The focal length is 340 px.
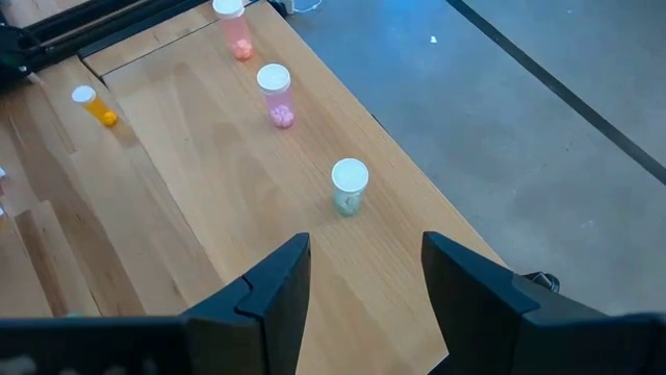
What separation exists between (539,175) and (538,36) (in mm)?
786

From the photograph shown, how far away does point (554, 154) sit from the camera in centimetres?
143.8

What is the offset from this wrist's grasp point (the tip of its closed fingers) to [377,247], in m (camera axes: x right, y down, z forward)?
(0.021, 0.032, 0.176)

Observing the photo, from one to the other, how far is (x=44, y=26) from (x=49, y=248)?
370 millimetres

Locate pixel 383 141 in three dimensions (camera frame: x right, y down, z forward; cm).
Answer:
(4.2, -4.4, 32.3)

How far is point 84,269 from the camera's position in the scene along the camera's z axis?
1.353 feet

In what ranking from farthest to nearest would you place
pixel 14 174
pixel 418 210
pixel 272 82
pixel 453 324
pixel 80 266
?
pixel 14 174
pixel 80 266
pixel 418 210
pixel 272 82
pixel 453 324

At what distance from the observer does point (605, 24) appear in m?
1.74

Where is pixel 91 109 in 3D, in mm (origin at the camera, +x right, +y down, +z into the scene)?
(-340, -106, 456)

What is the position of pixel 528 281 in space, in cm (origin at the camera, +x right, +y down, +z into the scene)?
(4.0, 2.0, 7.2)

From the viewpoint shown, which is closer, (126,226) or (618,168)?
(126,226)

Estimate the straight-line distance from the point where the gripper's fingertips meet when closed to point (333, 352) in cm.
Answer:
18.1

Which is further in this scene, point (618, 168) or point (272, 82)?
point (618, 168)

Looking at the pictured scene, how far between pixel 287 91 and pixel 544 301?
253 mm

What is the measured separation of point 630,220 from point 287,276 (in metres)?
1.73

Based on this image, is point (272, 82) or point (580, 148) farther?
point (580, 148)

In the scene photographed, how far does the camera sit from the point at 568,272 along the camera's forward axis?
4.101 feet

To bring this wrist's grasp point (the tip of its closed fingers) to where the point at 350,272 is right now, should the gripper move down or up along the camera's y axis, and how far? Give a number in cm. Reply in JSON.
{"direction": "down", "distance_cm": 5.1}

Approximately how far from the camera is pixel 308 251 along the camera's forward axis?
9.4 cm

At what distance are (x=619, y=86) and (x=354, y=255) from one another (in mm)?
1934

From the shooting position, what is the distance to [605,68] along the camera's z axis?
1631 mm

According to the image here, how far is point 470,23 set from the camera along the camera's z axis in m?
1.71

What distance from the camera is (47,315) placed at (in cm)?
39.1

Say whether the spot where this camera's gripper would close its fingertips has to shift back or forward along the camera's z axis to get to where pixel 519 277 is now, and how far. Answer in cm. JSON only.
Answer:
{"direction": "back", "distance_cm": 3.6}

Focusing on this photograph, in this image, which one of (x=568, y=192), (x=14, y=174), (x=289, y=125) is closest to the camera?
(x=289, y=125)

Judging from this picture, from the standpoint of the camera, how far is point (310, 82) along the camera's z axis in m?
0.35

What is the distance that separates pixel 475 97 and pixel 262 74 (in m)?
1.47
